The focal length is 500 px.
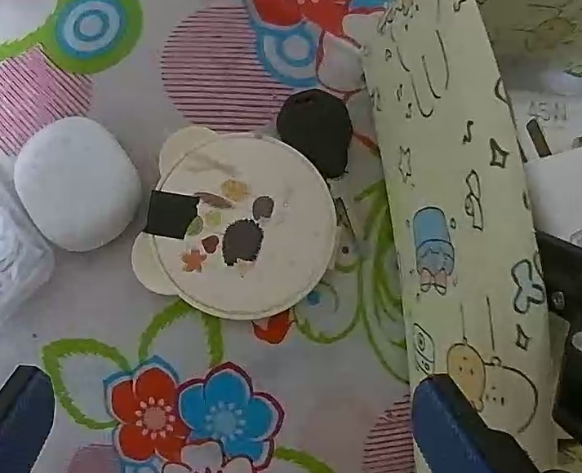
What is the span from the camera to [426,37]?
14.5 centimetres

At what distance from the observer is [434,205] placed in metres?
0.155

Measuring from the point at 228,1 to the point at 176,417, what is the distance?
187 mm

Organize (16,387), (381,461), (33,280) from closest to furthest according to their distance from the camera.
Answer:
(16,387) → (33,280) → (381,461)

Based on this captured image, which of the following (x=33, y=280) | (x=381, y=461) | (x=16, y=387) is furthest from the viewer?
(x=381, y=461)

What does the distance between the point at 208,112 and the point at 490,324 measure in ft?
0.470

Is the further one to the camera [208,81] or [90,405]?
[208,81]

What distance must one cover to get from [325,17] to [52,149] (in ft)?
0.453

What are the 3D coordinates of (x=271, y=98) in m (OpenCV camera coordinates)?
(-0.008, -0.060, 0.213)

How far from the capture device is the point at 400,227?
190mm

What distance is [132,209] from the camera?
0.188 metres

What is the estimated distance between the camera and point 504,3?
158mm

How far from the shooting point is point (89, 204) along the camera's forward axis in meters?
0.177

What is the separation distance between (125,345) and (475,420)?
0.465 feet

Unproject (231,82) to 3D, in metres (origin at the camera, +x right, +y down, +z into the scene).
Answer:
(-0.025, -0.067, 0.211)

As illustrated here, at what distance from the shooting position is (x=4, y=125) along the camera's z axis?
0.194 metres

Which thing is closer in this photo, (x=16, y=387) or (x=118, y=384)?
(x=16, y=387)

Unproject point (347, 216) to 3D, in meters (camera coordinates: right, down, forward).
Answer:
(0.024, -0.008, 0.210)

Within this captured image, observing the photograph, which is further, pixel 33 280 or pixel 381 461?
pixel 381 461

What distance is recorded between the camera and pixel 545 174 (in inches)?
5.31

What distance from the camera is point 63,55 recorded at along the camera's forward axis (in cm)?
20.2

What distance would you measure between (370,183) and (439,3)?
0.304ft

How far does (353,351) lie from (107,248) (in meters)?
0.109
